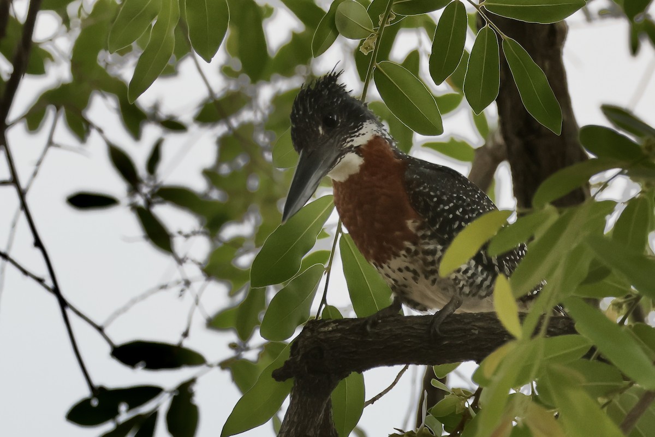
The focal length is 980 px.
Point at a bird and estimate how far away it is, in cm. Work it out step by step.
Position in the image: (392, 204)
Opposite edges: (296, 98), (490, 309)
Apparent span = sqrt((490 - 296)^2 + (309 - 98)^2) = 287 px
True span ≈ 29.2 cm
Distance = focal length * true span / apparent span = 980 * 29.2 / 287 = 99.7 cm
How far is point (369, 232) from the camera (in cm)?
99.6
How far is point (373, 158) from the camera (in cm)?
102.0
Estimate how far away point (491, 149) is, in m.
1.287
